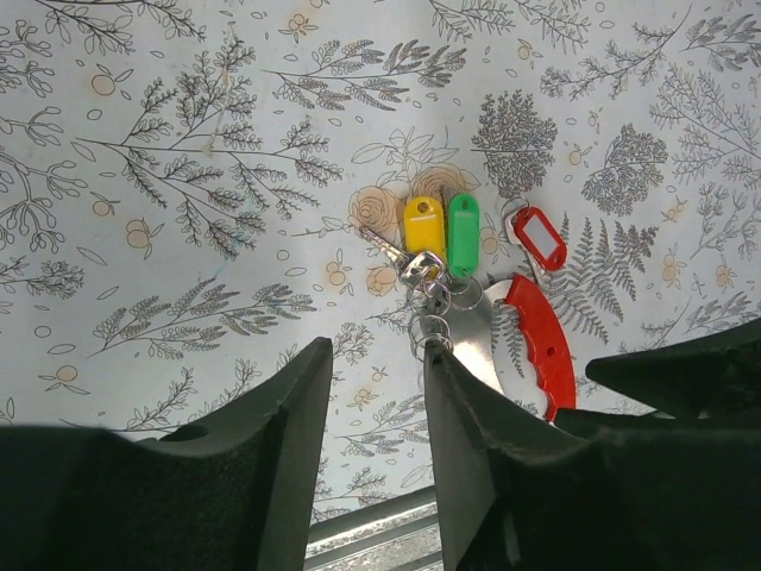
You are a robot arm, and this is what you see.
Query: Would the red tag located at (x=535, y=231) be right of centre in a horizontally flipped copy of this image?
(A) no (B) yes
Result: A
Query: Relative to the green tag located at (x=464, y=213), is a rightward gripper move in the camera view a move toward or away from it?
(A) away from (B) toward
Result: B
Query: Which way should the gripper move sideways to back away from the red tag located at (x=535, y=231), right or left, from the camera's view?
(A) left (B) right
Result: A
